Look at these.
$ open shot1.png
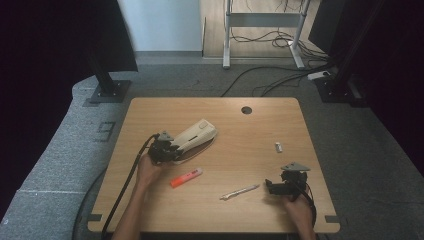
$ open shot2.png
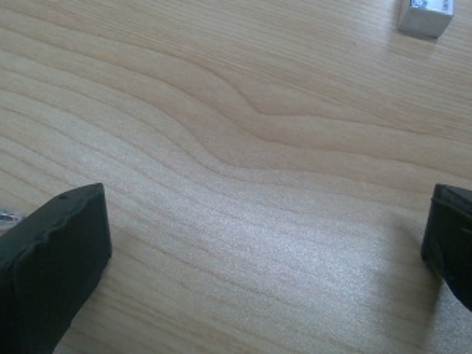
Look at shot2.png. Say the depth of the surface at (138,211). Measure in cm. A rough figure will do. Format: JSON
{"answer_cm": 10}
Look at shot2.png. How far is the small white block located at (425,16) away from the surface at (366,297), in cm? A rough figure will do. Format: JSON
{"answer_cm": 11}
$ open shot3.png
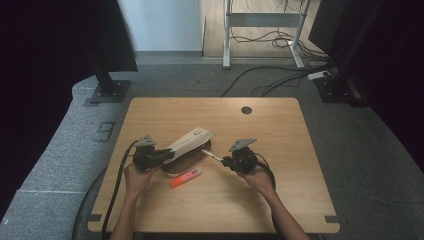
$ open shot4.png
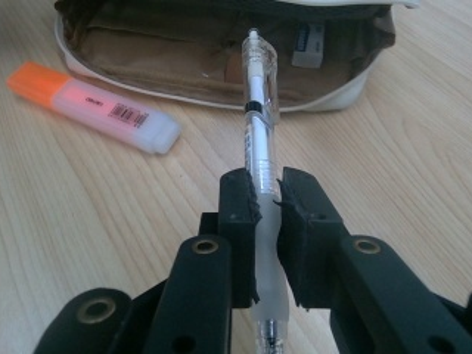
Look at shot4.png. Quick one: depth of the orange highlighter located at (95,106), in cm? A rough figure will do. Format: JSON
{"answer_cm": 19}
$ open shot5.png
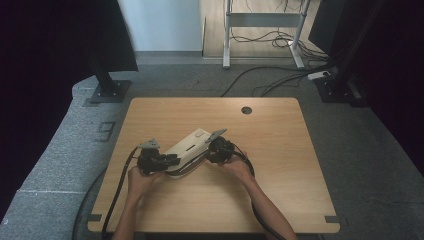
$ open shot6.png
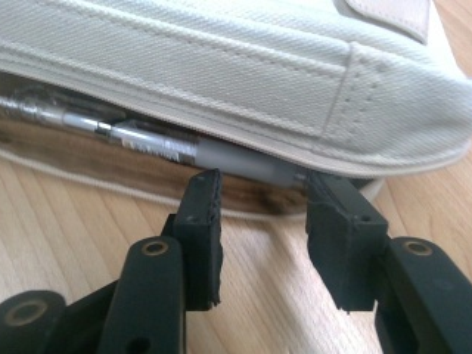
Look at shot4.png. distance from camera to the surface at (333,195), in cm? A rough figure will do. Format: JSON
{"answer_cm": 17}
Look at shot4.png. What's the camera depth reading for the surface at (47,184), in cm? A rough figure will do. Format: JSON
{"answer_cm": 18}
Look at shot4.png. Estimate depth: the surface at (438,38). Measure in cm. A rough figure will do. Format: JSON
{"answer_cm": 22}
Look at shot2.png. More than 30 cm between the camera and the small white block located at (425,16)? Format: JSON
{"answer": false}
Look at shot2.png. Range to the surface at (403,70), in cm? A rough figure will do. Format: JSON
{"answer_cm": 13}
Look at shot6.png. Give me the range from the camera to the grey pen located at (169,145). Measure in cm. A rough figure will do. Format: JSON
{"answer_cm": 12}
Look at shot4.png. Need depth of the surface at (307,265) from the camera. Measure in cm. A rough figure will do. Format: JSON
{"answer_cm": 7}
